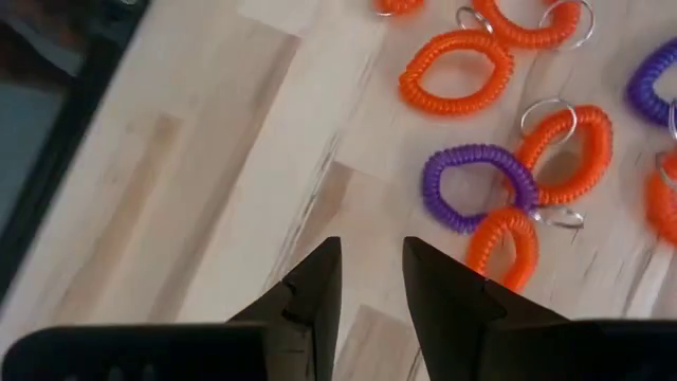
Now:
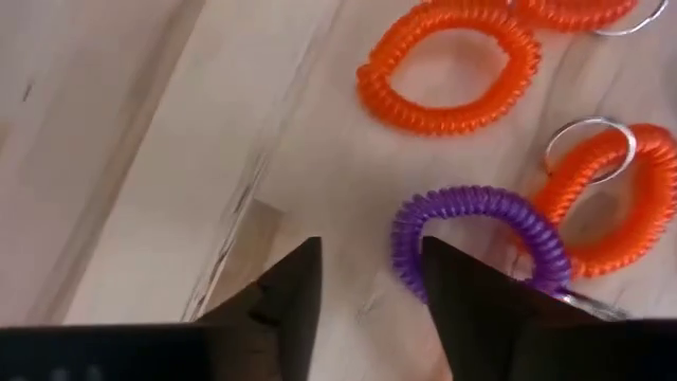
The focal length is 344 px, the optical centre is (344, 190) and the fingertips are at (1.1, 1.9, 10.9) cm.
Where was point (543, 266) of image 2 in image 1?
[522, 195]
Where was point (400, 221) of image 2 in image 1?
[427, 169]
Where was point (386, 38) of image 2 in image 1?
[416, 57]
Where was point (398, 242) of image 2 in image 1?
[425, 184]
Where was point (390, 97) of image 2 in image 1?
[420, 93]
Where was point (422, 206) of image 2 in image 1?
[441, 158]
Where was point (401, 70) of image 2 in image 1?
[426, 75]
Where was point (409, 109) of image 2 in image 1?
[432, 99]
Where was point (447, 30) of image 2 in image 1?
[454, 50]
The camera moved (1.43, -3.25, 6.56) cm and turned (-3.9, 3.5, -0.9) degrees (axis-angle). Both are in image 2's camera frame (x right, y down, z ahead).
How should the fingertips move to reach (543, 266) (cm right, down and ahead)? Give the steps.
Match in image 1: (522, 195)
Lens distortion: small
Corrected for the turn = (522, 195) rotated by (3.9, -3.5, 0.9) degrees = (496, 174)
Disparity in y = 174 - 266 = -92 px
Pixels from centre = 174 - 190 = -16 px
Depth = (focal length * move down - pixels from centre * move ahead) / disparity = (344 * (-3.25) - (-16) * 6.56) / (-92) = (-1118 - (-104.96)) / (-92) = -1013.04 / (-92) = 11.0 cm
Right of the camera = (x - centre x) * depth / focal length = (543 - 344) * 11.0 / 344 = 6.4 cm
Down from the camera = (y - centre y) * depth / focal length = (266 - 190) * 11.0 / 344 = 2.4 cm
From the fingertips = (right, down, depth) - fingertips = (6.4, 2.4, 11.0) - (1.1, 1.9, 10.9) = (5.3, 0.5, 0.1) cm
If I closed now, would that point be between the fingertips? no
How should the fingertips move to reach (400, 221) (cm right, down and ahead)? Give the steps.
Match in image 1: (427, 169)
Lens distortion: small
Corrected for the turn = (427, 169) rotated by (3.9, -3.5, 0.9) degrees = (406, 147)
Disparity in y = 147 - 221 = -74 px
Pixels from centre = 147 - 190 = -43 px
Depth = (focal length * move down - pixels from centre * move ahead) / disparity = (344 * (-3.25) - (-43) * 6.56) / (-74) = (-1118 - (-282.08)) / (-74) = -835.92 / (-74) = 11.3 cm
Right of the camera = (x - centre x) * depth / focal length = (400 - 344) * 11.3 / 344 = 1.8 cm
Down from the camera = (y - centre y) * depth / focal length = (221 - 190) * 11.3 / 344 = 1.0 cm
From the fingertips = (right, down, depth) - fingertips = (1.8, 1.0, 11.3) - (1.1, 1.9, 10.9) = (0.7, -0.9, 0.4) cm
If I closed now, would that point be between the fingertips? maybe
